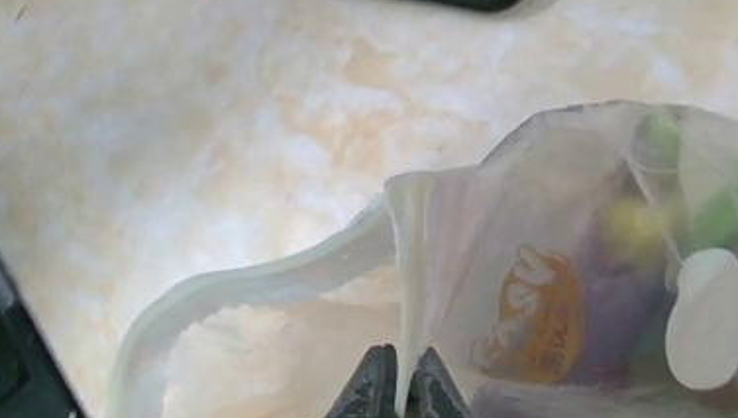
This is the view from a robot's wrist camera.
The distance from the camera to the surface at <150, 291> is 48.7 centimeters.
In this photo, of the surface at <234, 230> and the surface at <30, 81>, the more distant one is the surface at <30, 81>.
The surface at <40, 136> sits 54.6 centimeters from the camera.
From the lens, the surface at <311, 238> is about 46.8 centimeters away.
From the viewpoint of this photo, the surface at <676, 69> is 43.5 centimeters away.
